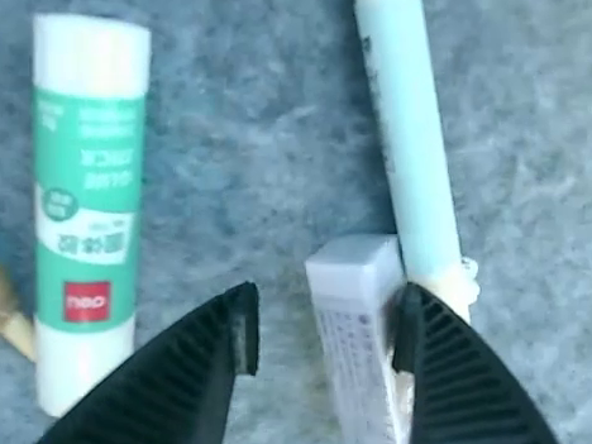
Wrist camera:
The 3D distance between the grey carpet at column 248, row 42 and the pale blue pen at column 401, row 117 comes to 0.03 meters.
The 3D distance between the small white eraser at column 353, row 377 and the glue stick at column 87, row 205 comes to 0.07 meters.
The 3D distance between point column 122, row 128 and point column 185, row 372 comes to 0.05 meters.
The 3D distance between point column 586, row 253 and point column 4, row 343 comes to 0.14 meters.
